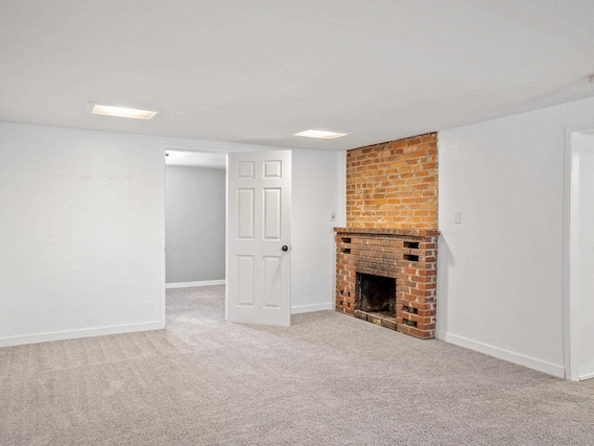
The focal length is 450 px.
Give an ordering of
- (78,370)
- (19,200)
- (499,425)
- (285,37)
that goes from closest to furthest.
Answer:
(285,37), (499,425), (78,370), (19,200)

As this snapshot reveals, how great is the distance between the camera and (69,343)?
4533 millimetres

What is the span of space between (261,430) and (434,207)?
125 inches

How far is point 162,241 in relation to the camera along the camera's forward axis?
5209 millimetres

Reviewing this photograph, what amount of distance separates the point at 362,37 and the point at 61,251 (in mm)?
3882

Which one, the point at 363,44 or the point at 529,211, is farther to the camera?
the point at 529,211

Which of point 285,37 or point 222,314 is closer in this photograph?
point 285,37

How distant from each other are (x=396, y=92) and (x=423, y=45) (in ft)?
3.08

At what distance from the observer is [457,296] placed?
4644 mm

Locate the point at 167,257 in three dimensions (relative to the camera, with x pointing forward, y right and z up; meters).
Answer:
(8.20, -2.38, -0.63)

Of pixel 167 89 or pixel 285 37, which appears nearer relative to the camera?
pixel 285 37

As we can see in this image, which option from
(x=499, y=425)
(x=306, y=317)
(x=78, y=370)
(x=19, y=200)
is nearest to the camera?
(x=499, y=425)

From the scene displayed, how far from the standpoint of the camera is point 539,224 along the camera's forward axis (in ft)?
12.7

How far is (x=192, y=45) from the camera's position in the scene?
2423 mm

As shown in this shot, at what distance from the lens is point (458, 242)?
4.64 m

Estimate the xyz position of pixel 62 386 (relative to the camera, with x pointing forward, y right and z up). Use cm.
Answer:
(335, -177, -124)

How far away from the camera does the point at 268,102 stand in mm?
3696

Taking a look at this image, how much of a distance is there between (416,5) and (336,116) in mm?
2215

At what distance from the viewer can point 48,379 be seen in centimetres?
350

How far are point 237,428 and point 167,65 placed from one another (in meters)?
2.25

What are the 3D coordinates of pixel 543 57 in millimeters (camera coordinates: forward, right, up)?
(2641, 1423, 954)

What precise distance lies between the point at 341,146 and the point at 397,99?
7.84ft

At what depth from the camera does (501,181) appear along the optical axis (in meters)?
4.19
